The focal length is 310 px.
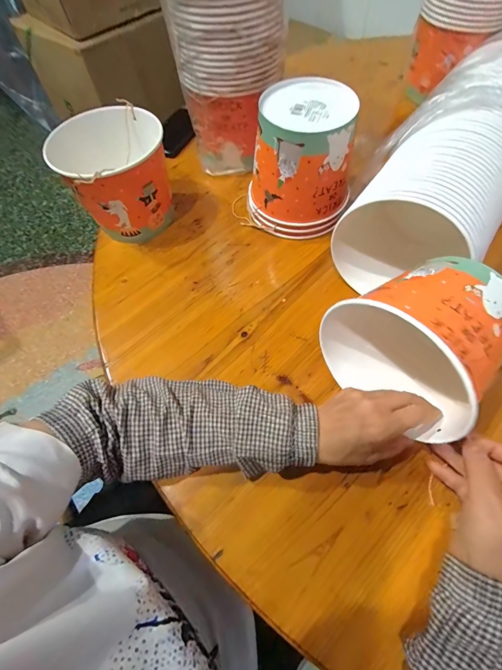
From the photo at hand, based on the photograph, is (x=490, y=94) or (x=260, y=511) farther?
(x=490, y=94)

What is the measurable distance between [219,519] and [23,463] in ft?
0.64

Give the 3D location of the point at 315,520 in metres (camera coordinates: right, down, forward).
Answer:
(0.068, 0.193, 0.326)

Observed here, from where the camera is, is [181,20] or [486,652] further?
[181,20]

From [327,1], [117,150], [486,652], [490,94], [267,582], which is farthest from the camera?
[327,1]

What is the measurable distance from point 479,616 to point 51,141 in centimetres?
68.7

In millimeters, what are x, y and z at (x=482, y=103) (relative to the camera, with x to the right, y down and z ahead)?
(286, -286, 387)

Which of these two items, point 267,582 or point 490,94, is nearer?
point 267,582

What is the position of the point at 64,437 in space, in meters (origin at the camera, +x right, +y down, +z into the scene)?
(-0.164, 0.090, 0.275)

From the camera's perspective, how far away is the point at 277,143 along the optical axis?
1.335 feet

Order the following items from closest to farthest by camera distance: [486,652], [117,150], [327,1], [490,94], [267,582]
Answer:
[486,652] → [267,582] → [490,94] → [117,150] → [327,1]

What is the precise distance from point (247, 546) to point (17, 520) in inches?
8.20

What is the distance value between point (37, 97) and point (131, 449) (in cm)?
266.3

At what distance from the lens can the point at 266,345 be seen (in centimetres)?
42.4

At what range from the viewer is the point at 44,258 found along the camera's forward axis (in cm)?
146.8

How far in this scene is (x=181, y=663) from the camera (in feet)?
0.69

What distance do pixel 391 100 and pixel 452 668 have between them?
1.00 metres

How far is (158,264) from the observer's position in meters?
0.50

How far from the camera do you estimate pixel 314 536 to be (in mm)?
320

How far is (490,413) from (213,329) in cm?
35.8

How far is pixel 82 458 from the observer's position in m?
0.28

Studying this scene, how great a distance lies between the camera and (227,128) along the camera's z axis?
52.8 centimetres

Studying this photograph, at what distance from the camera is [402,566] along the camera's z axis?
12.07 inches
